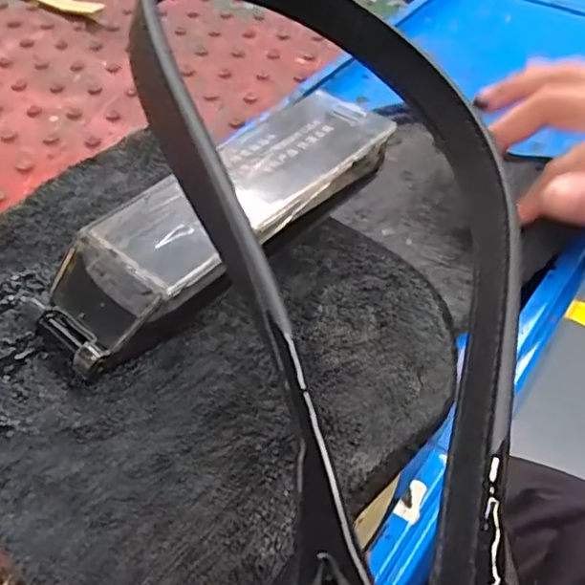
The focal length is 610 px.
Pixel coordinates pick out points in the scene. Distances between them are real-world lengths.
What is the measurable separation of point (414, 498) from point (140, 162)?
6.78 inches

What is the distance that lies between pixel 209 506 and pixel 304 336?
6.0 cm

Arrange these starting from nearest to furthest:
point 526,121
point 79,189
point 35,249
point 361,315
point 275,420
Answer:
point 275,420, point 361,315, point 35,249, point 79,189, point 526,121

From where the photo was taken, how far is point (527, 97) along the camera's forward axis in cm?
29.1

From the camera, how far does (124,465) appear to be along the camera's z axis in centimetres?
17.0

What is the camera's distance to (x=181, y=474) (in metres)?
0.166

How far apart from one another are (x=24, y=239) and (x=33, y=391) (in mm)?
69

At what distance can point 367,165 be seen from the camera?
0.247 meters

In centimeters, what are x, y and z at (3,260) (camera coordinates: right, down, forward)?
(-10.4, -1.2, 22.1)

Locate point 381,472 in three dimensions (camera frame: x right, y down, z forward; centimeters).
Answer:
(2.5, 5.1, 17.4)

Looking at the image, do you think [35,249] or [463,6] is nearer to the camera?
[35,249]

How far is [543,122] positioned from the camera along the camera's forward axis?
280 mm

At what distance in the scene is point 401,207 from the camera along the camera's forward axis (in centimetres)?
31.9

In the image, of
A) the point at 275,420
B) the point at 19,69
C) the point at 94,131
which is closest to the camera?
the point at 275,420

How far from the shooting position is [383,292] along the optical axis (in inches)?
8.27

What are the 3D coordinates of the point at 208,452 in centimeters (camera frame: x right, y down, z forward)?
(-2.3, 4.4, 16.9)

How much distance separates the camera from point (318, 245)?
228 mm

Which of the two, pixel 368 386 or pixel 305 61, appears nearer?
pixel 368 386

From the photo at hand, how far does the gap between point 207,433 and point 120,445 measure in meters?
0.025

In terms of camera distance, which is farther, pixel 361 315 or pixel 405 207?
pixel 405 207

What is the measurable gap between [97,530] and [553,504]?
394mm

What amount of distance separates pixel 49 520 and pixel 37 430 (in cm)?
2.7

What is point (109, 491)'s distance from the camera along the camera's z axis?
0.166 m
